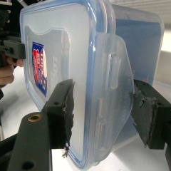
Between point (165, 120) and point (154, 16), what's the distance in inches? Roughly is fine. 3 inches
Could you estimate how far point (144, 21) is from the camera in inches? Roughly is fine. 4 inches
How far does point (154, 16) lie from the point of view of this shot in inches? Roughly is fine. 4 inches
Range to the box @ (78, 42) in inches? Roughly is fine. 4 inches
Give me the depth of point (99, 73). (in inches) Roughly is fine. 3 inches
Give me the range from the camera to point (165, 120). (in inches) Roughly is fine. 3 inches
What distance is there between the box @ (78, 42) and point (99, 73) in inches? Roughly is fine. 1 inch
Give me the range from the camera to point (54, 102). (in inches) Roughly is fine. 3 inches
